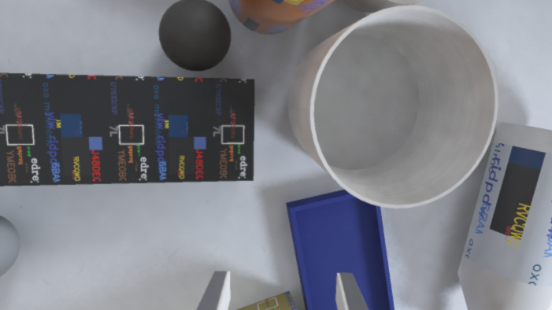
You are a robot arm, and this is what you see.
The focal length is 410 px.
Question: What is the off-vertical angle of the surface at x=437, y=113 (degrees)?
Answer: 3°

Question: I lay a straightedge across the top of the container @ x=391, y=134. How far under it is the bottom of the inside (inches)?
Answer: 3 in

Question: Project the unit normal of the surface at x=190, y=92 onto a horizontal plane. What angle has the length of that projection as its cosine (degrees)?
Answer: 90°

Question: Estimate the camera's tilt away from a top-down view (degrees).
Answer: 14°

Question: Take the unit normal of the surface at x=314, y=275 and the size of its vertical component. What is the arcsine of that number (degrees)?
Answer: 90°

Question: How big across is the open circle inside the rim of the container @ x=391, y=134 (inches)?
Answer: 4 in

